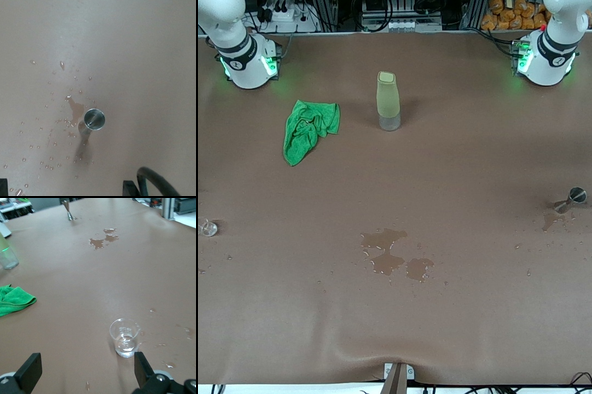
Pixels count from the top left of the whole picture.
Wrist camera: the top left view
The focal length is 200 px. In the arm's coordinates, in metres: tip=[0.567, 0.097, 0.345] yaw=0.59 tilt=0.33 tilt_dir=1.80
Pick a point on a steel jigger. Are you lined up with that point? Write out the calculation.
Steel jigger: at (91, 122)
Going straight down, the gripper lands at: (58, 169)
Offset right in the picture ≈ 0.073 m
Offset up in the picture ≈ 0.107 m
Picture right, in the arm's axes = (cos(yaw), sin(yaw)) = (cos(0.59), sin(0.59)) = (0.831, 0.556)
Picture up, in the arm's axes = (-sin(yaw), cos(yaw)) = (-0.556, 0.831)
Move = offset right × picture right + offset up × picture up = 0.073 × (0.831, 0.556) + 0.107 × (-0.556, 0.831) = (0.001, 0.130) m
New position = tip + move = (0.567, 0.097) + (0.001, 0.130) = (0.568, 0.227) m
Length of the move = √(0.001² + 0.130²) = 0.130 m
Lined up (within 0.02 m)? 0.130 ≥ 0.02, so no
